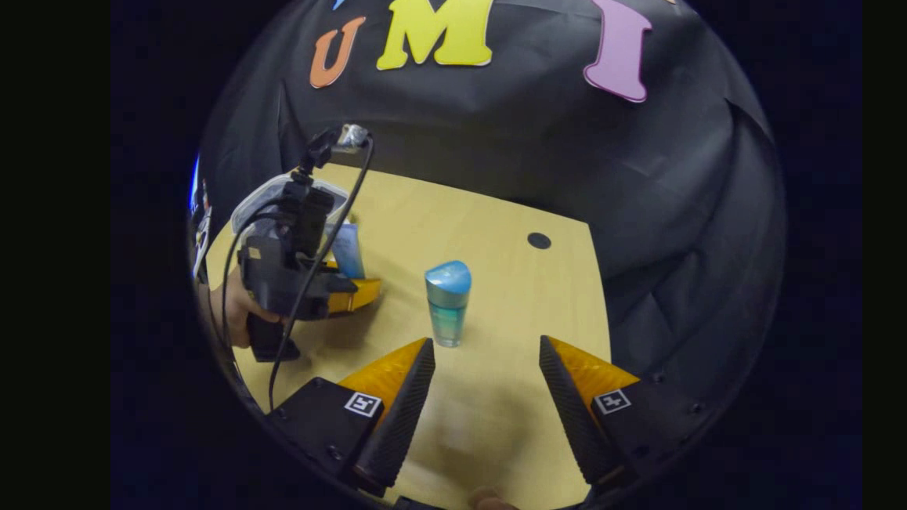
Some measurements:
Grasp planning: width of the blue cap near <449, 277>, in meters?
around 0.039 m
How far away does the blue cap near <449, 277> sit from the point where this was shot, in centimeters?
around 21.5 cm
